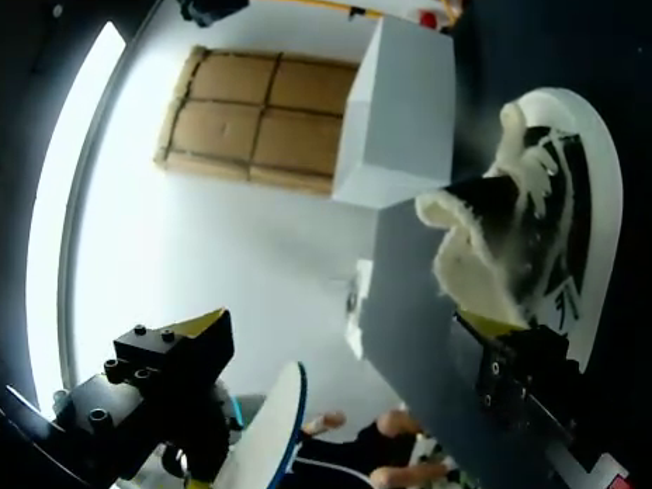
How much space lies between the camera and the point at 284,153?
1.49m

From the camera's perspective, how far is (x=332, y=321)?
161.3 cm

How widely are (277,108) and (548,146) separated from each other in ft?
5.11

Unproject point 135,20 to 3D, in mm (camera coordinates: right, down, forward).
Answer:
(-1426, -1540, 1349)

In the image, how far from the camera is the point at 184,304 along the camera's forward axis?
1.52 metres

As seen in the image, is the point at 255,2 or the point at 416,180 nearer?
the point at 416,180

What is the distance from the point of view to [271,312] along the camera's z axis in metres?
1.58

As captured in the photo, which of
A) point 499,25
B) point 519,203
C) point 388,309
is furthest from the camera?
point 388,309

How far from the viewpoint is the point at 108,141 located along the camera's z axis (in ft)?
4.84

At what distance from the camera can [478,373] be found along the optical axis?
3.25 inches

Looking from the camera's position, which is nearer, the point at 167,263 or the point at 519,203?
the point at 519,203

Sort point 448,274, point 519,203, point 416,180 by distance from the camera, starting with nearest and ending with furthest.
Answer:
point 519,203 < point 448,274 < point 416,180

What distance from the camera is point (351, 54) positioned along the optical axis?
1573 mm

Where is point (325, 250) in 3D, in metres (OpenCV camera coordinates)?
(-0.004, 0.034, 1.602)

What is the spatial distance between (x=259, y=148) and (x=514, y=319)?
5.000ft

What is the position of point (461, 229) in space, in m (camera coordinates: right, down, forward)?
(0.100, -0.009, 0.205)

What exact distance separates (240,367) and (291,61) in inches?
70.66

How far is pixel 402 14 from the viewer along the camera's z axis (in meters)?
1.67

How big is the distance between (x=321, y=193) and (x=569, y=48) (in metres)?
1.42

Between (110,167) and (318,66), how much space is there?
4.724 ft

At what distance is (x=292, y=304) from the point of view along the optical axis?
1.59m

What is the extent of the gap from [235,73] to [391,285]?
1.53 m
